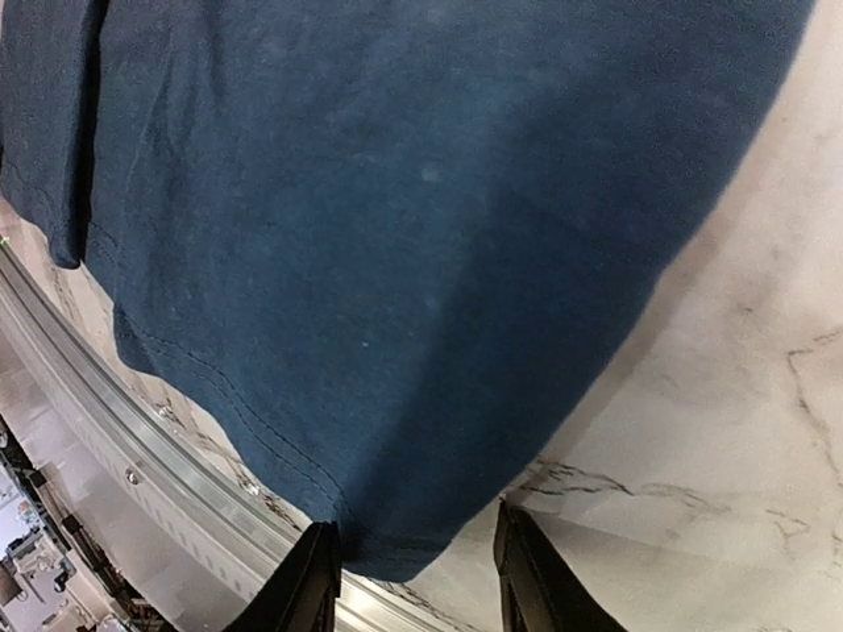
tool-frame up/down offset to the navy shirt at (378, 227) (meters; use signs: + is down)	-0.068
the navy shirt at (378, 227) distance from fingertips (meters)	0.069
